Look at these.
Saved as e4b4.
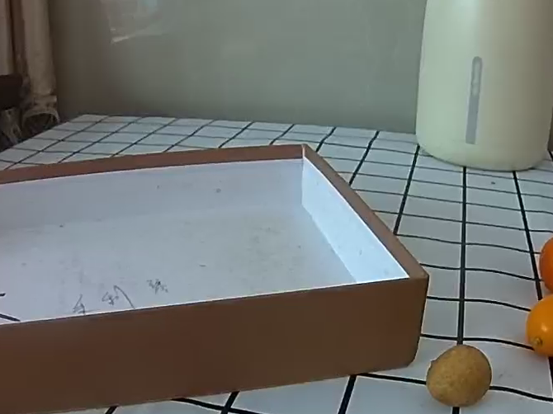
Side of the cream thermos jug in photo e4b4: right.
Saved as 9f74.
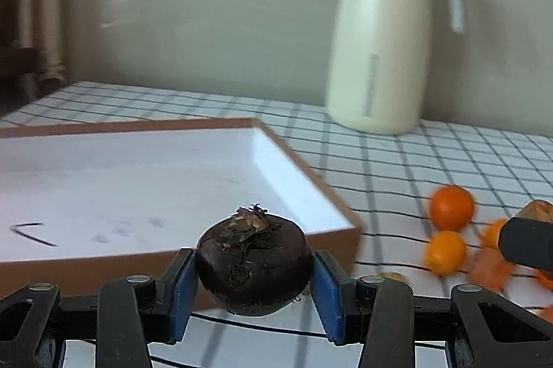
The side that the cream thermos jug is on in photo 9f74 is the right.
